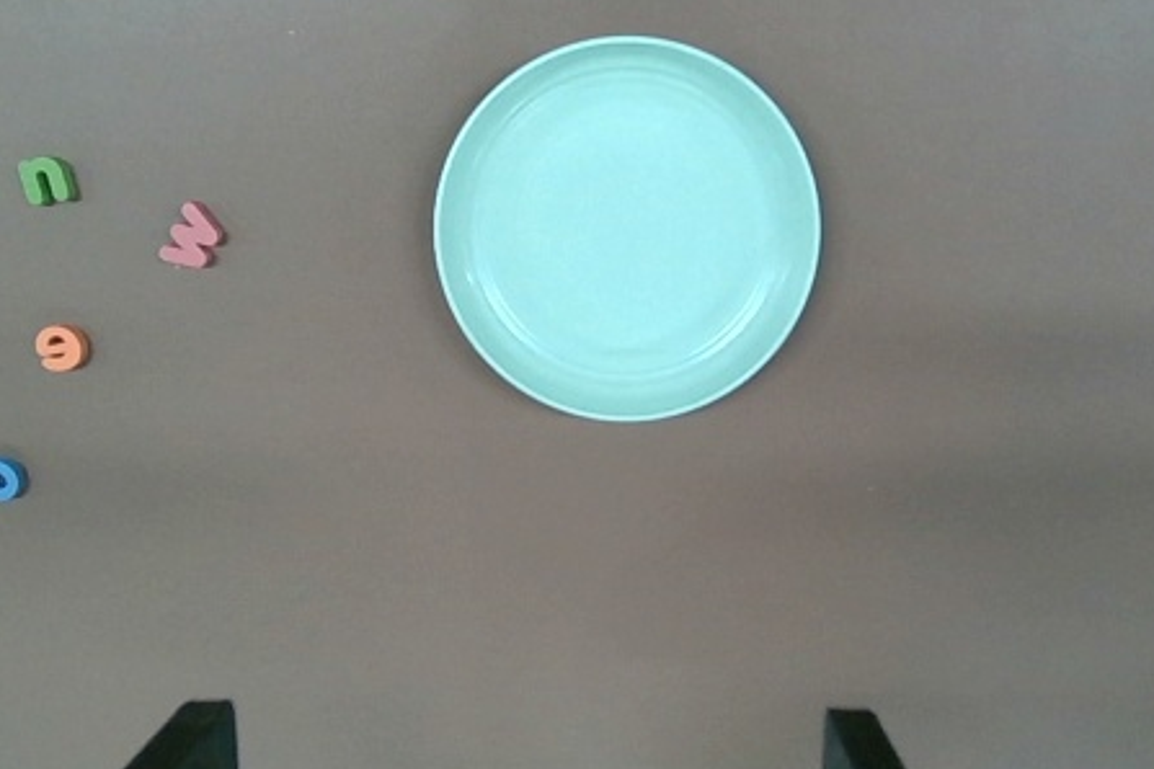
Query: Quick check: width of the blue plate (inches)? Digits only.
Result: 7.8
